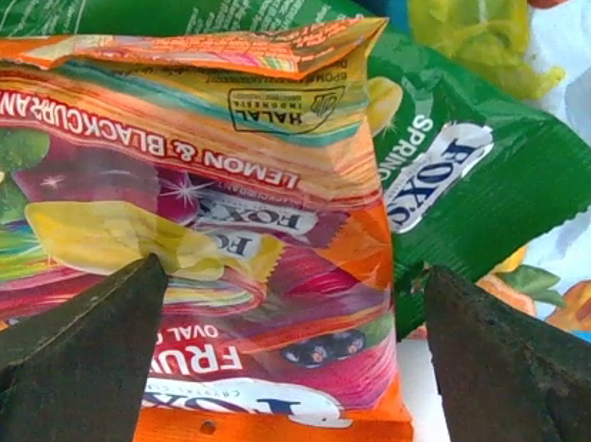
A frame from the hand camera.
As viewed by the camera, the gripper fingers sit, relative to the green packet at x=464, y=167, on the left.
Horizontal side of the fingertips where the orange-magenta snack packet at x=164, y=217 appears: left
